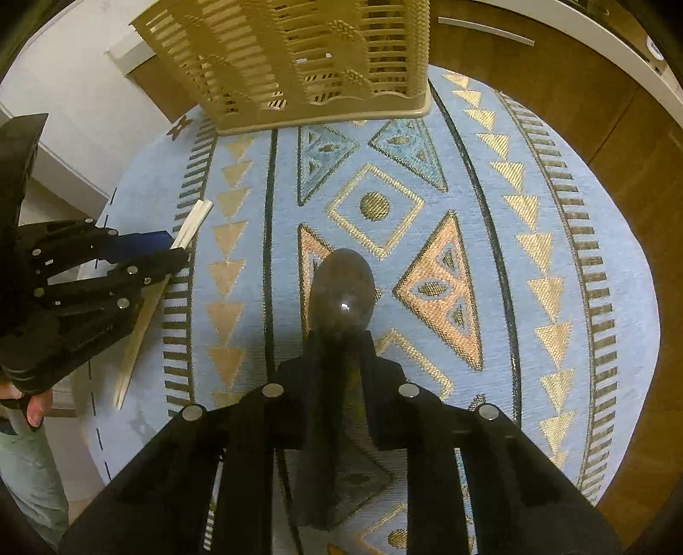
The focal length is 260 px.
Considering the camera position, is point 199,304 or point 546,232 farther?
point 199,304

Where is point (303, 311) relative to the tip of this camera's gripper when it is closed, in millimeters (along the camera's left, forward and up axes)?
(21, 11, 19)

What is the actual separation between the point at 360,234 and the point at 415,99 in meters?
0.11

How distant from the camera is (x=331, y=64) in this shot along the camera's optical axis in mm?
124

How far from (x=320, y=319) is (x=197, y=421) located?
0.262ft

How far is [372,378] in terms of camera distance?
86mm

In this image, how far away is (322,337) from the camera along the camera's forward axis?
0.413 ft

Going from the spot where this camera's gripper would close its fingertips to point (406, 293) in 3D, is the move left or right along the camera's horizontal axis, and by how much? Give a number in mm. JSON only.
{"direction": "right", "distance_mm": 33}

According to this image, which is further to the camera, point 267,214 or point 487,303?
point 267,214

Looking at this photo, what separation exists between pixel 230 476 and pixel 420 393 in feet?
0.20

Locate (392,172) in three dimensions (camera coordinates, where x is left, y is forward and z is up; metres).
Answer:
(-0.033, 0.152, 0.066)

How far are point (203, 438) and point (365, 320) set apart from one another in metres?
0.09

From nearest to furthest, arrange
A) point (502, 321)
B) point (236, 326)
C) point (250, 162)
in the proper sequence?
point (502, 321) → point (236, 326) → point (250, 162)

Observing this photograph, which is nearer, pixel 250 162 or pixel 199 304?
pixel 199 304

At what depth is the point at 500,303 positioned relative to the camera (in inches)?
4.76

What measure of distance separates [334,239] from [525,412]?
148 mm

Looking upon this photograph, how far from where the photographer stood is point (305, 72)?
0.13 m

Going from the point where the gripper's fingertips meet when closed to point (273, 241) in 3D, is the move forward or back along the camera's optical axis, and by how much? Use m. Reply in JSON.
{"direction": "forward", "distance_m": 0.026}

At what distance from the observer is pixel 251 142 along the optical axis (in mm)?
185

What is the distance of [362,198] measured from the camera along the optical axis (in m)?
0.15

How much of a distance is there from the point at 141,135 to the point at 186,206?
0.51 m

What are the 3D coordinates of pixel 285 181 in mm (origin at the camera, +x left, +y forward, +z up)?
(37, 166, 65)

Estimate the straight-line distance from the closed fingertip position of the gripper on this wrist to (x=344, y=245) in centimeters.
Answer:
5.7

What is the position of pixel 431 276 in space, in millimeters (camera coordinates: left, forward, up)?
(-48, 132, 1)

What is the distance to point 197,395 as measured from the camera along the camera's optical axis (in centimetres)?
14.0

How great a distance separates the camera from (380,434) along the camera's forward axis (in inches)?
2.56

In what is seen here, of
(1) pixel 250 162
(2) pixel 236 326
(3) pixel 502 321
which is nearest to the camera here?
(3) pixel 502 321
